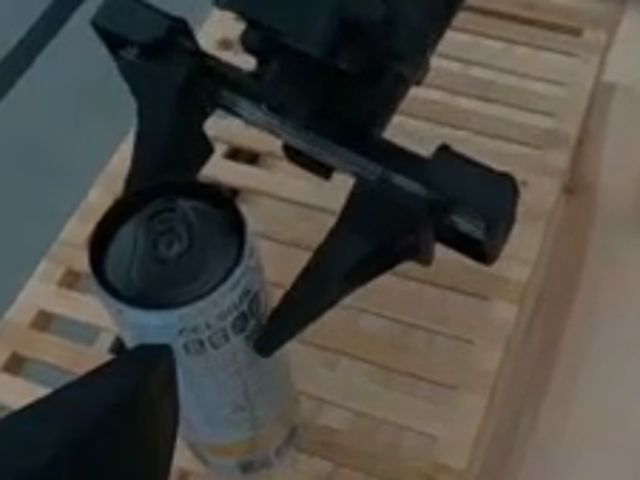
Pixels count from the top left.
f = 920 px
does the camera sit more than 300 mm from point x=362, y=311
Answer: yep
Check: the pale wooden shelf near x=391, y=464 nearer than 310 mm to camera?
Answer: nope
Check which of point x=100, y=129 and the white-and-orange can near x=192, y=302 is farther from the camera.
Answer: As for point x=100, y=129 and the white-and-orange can near x=192, y=302, the farther away is point x=100, y=129.
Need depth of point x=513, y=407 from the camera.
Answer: Point x=513, y=407 is at a depth of 614 mm.
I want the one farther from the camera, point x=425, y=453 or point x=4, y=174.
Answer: Of point x=425, y=453 and point x=4, y=174, the more distant from the viewpoint is point x=4, y=174.
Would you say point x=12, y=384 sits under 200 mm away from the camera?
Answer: nope
